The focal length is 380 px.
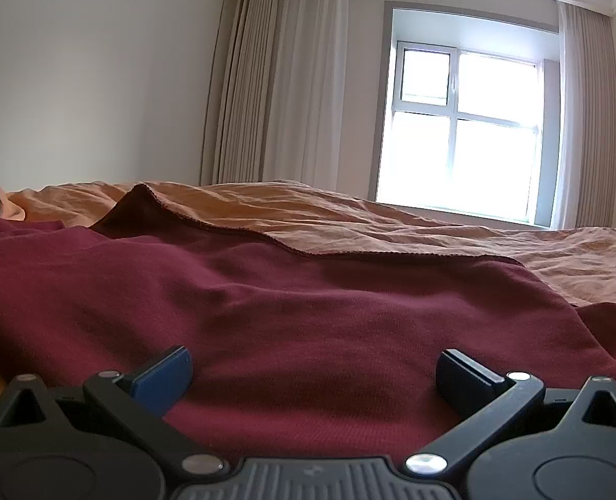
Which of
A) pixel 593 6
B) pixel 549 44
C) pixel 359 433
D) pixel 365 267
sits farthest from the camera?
pixel 549 44

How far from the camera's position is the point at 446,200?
10.776 ft

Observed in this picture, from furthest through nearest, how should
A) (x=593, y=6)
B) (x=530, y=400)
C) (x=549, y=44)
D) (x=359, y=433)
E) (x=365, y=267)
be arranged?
(x=549, y=44) → (x=593, y=6) → (x=365, y=267) → (x=359, y=433) → (x=530, y=400)

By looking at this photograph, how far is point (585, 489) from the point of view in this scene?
3.9 cm

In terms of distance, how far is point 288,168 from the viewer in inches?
114.37

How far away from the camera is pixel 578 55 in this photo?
209.2cm

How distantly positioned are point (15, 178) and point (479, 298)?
6.542 ft

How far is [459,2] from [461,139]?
127.0cm

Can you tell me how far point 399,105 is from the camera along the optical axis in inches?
133.19

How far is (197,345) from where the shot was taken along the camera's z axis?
15.8 cm

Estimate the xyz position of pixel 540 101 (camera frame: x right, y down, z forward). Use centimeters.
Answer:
(209.1, -136.8, 280.8)

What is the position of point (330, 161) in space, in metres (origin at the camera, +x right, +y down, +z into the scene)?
(0.164, -0.660, 2.808)

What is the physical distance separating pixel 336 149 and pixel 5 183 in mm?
2231

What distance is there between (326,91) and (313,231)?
100.45 inches

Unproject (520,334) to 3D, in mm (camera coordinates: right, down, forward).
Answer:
(110, 43, 174)

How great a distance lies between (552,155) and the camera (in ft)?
9.117

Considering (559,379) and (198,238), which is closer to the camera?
(559,379)

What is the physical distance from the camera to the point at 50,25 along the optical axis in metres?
1.373

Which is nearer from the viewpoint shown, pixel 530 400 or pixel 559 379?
pixel 530 400

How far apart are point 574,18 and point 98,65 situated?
3.392 m

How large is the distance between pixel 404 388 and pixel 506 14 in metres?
3.350

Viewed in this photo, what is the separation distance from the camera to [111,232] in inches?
12.72
